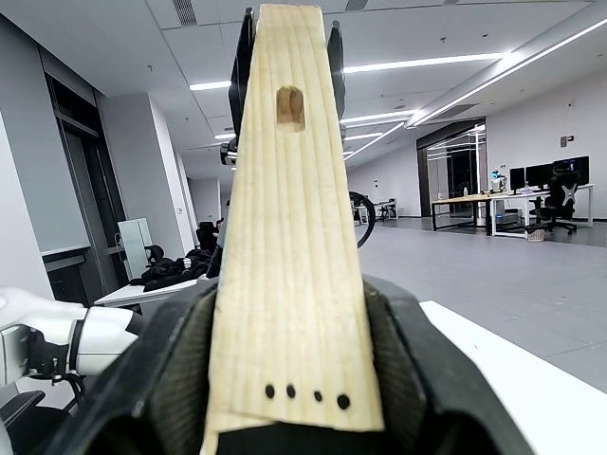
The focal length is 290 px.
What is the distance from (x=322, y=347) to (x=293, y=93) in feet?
0.329

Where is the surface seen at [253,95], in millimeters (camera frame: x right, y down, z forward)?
(-18, -64, 116)

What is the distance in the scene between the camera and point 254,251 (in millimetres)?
87

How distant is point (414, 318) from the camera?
67 mm

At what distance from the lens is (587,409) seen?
398mm

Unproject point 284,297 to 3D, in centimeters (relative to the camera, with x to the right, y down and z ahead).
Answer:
(-0.4, 1.2, 8.0)

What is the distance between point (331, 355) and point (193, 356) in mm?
33

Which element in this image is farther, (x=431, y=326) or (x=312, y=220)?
(x=312, y=220)

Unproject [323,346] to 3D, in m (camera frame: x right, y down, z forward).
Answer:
(0.007, 0.024, 0.074)

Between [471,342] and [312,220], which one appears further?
[471,342]

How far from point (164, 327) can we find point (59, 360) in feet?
1.219

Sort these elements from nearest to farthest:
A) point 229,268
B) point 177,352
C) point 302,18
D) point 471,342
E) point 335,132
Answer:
point 177,352, point 229,268, point 335,132, point 302,18, point 471,342

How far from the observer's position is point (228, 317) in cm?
7.7

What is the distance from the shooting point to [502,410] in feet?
0.166

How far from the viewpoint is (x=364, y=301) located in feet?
0.263

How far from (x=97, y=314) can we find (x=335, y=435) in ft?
1.304

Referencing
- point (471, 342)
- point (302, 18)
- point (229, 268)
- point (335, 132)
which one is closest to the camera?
point (229, 268)

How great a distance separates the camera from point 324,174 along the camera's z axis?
10.1 centimetres

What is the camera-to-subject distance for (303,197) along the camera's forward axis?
0.096 m

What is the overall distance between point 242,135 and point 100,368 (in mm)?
368

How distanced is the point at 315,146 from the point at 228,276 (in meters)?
0.058

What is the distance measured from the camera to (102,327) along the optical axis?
1.160 feet

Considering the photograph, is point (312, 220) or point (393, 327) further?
point (312, 220)
